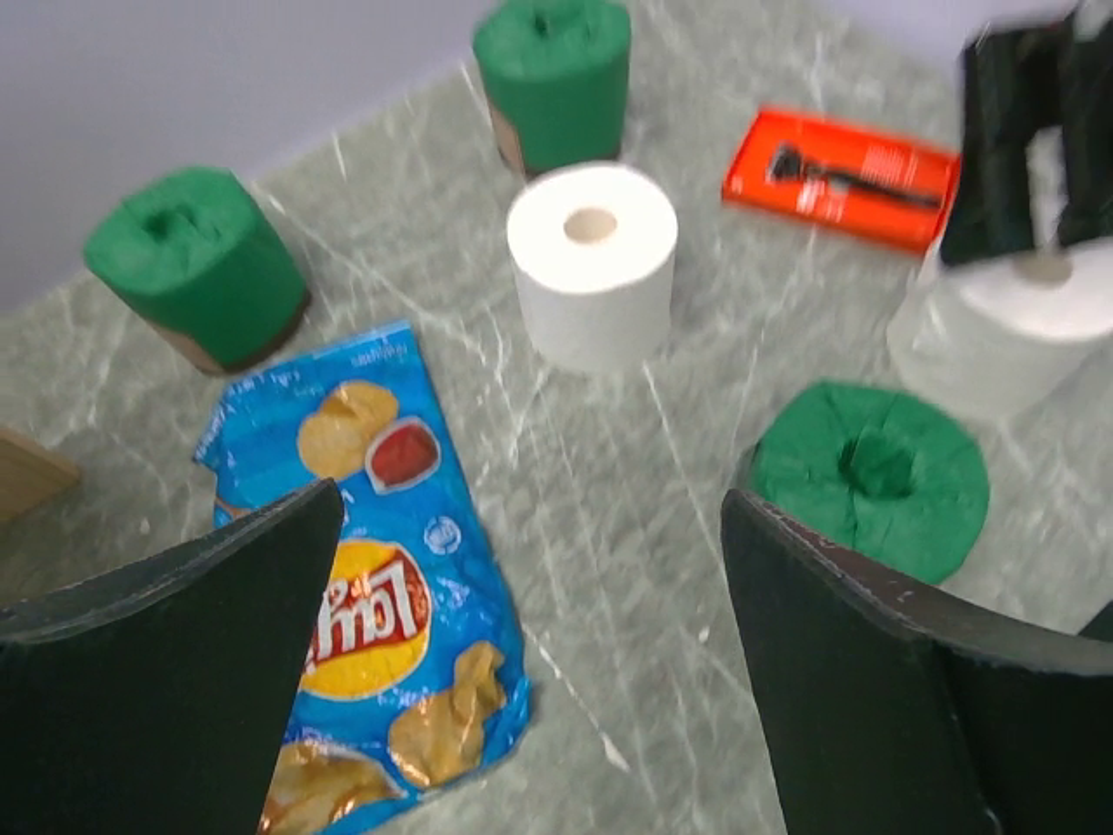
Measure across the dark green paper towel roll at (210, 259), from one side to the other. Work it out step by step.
Real size ≈ 11.0 cm
Opposite edges: (151, 323), (259, 209)
Size in the image = √((259 - 151)² + (323 - 209)²) = 157 px
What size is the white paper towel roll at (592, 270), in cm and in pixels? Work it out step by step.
Real size ≈ 14.3 cm
Opposite edges: (592, 164), (592, 371)
Size in the image = 371 - 164 = 207 px
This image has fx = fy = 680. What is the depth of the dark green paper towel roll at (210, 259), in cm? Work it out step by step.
Depth = focal length × real size / size in the image = 680 × 11.0 / 157 = 47.6 cm
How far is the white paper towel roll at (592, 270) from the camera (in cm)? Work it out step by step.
Depth = focal length × real size / size in the image = 680 × 14.3 / 207 = 47.0 cm
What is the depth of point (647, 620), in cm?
42.5
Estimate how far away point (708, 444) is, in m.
0.48
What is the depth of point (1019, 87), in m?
0.30
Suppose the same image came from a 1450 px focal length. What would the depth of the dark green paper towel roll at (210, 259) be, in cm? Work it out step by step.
Depth = focal length × real size / size in the image = 1450 × 11.0 / 157 = 101.6 cm
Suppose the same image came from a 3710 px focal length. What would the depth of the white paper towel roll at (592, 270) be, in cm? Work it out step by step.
Depth = focal length × real size / size in the image = 3710 × 14.3 / 207 = 256.3 cm
